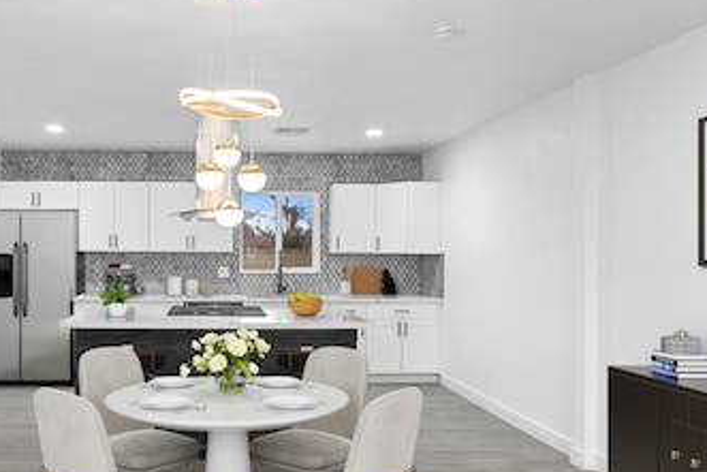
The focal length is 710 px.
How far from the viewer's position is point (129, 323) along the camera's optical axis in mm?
4588

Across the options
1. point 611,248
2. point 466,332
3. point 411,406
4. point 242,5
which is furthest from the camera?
point 466,332

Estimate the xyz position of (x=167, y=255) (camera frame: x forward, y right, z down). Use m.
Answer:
(7.73, -2.10, 0.22)

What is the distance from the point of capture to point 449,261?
759 cm

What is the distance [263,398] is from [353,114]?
134 inches

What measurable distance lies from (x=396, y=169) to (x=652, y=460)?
16.5 ft

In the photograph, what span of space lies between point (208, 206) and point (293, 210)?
3.59 metres

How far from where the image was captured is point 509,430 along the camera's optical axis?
580 cm

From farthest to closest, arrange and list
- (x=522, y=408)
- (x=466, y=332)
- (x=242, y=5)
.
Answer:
(x=466, y=332) → (x=522, y=408) → (x=242, y=5)

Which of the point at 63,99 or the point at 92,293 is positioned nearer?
the point at 63,99

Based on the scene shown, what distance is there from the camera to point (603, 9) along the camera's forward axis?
12.0ft

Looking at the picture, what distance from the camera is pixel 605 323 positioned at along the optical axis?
4804 millimetres

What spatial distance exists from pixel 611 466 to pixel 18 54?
3988 millimetres

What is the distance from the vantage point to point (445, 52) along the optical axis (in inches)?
169

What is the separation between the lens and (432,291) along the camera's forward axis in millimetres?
8011

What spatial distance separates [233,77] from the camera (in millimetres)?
4589

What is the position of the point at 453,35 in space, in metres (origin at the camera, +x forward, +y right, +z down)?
(3.94, 0.50, -1.05)

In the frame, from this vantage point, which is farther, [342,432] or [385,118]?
[385,118]

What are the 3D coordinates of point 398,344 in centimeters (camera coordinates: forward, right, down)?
(756, 43, 115)

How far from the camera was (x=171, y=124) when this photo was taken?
241 inches

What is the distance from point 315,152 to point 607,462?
15.2 feet

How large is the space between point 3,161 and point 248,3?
524 cm

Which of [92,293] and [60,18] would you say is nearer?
[60,18]
